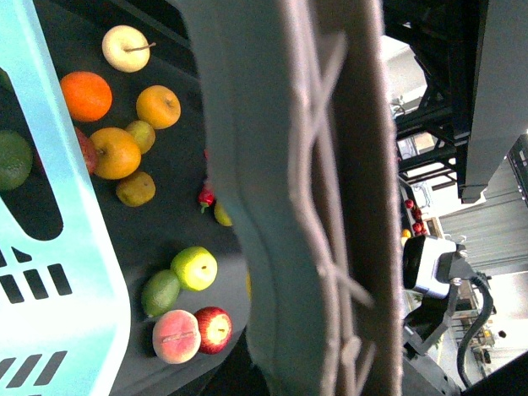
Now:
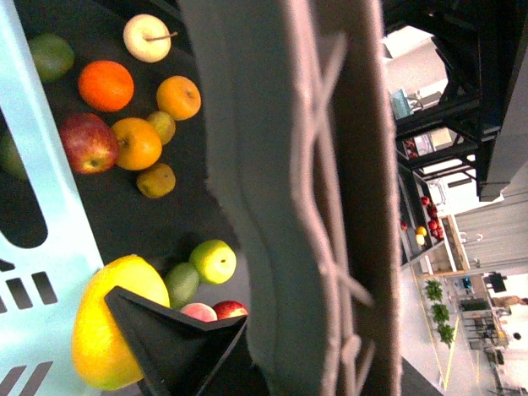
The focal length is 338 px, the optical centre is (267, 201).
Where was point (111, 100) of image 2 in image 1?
[89, 111]
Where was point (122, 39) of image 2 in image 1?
[101, 49]
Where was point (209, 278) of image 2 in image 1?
[190, 284]
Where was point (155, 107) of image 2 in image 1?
[134, 116]
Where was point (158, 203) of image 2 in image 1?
[138, 211]
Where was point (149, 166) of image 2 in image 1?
[129, 175]
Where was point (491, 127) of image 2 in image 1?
[461, 132]
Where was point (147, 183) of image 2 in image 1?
[126, 192]
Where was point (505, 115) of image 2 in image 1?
[472, 121]
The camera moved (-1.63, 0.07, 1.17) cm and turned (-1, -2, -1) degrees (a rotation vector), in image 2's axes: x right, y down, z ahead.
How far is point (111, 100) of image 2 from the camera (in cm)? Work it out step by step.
In image 1: (89, 111)
Lens distortion: small
Corrected for the turn = (89, 111) rotated by (1, 2, 1) degrees = (105, 103)
Disparity in x = 105 - 111 = -6 px, too small to triangulate
Estimated depth: about 49.6 cm
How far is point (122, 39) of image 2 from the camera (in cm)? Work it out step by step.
In image 1: (101, 49)
Lens distortion: small
Corrected for the turn = (101, 49) rotated by (1, 2, 1) degrees = (117, 42)
Disparity in x = 117 - 122 = -5 px, too small to triangulate
Estimated depth: about 60.8 cm
